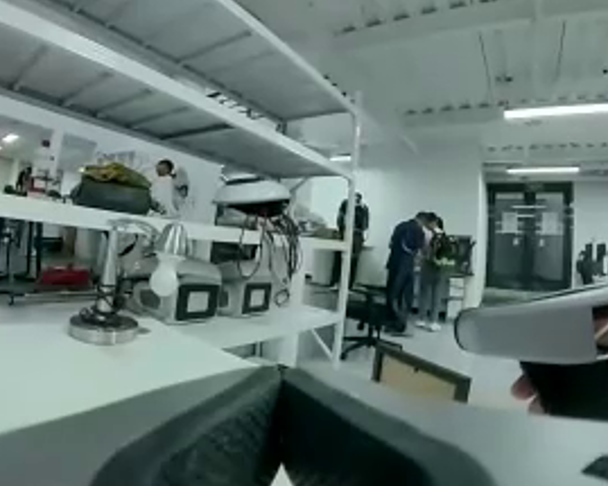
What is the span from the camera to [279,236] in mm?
1394

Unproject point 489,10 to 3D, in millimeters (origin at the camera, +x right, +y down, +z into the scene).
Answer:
(1434, -1687, 2048)

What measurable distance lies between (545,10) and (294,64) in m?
1.991

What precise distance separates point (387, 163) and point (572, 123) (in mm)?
2840

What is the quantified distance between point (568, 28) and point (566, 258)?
440.8 cm

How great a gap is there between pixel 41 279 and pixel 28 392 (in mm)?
1499

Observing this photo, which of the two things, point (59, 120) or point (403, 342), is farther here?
point (59, 120)

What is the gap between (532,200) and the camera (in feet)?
17.944

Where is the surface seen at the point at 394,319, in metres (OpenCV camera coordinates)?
(0.801, 0.690, 3.015)

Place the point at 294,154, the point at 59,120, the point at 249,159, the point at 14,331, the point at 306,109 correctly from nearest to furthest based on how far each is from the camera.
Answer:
the point at 14,331 → the point at 294,154 → the point at 249,159 → the point at 306,109 → the point at 59,120

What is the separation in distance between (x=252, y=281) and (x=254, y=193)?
408mm

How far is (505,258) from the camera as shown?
569.0 cm

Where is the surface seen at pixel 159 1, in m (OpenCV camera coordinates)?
(-0.532, -0.892, 1.006)

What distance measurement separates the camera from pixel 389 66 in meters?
3.202

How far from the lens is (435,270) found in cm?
437.4

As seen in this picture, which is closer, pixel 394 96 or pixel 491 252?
pixel 394 96

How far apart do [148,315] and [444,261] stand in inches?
154.56

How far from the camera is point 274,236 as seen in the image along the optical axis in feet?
4.490

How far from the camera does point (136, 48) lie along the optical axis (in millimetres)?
1316

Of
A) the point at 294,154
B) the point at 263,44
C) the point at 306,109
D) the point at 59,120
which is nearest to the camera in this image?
the point at 263,44

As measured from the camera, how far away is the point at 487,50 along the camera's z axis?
269.7 centimetres

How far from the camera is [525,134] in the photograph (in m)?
4.637
